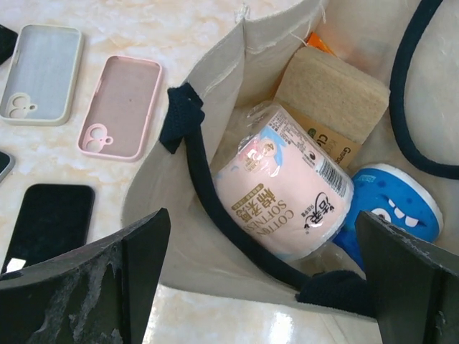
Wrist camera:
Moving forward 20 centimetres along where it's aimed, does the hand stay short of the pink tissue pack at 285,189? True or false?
false
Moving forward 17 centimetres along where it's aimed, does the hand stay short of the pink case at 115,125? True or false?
true
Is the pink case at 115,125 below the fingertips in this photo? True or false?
False.
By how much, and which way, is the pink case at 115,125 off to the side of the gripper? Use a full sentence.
Lining my fingers up with the pink case at 115,125 takes a sideways move of 19.5 centimetres left.
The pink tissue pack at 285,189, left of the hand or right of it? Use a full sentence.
In the photo, the pink tissue pack at 285,189 is found to the right of the gripper.
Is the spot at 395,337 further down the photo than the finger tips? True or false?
True.
